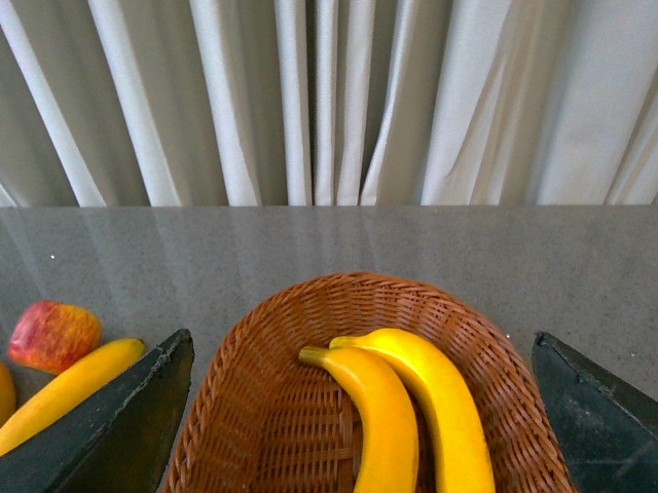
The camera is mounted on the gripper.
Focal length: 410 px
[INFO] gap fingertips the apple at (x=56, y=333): 359 millimeters.
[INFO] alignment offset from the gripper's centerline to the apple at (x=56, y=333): Left 248 millimeters and down 171 millimeters.
